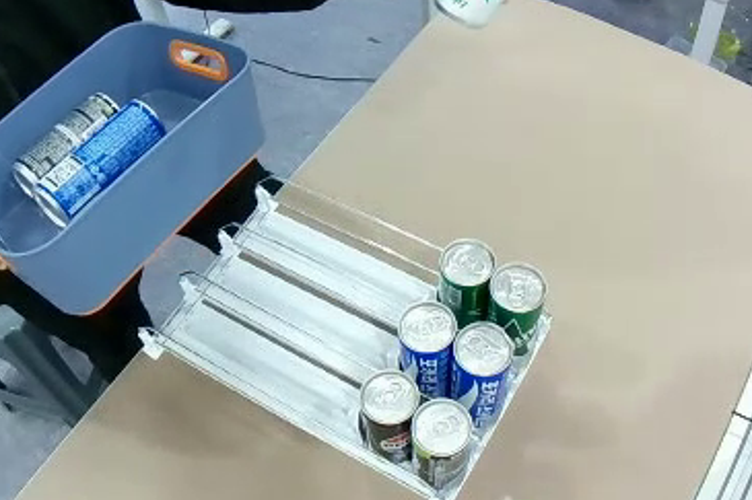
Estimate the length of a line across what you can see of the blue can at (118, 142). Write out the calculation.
Physical span: about 7.9 cm
Edge pixels: (92, 167), (153, 112)
Apparent span = sqrt((153 - 92)^2 + (167 - 112)^2) = 82 px
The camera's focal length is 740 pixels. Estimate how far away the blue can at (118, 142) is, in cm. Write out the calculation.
Distance from the camera = focal length * physical span / apparent span = 740 * 7.9 / 82 = 71.3 cm
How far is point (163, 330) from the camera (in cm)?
83.8
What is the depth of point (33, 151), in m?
0.685
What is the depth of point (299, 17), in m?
2.465
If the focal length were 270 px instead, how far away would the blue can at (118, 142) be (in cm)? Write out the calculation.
Distance from the camera = focal length * physical span / apparent span = 270 * 7.9 / 82 = 26.0 cm
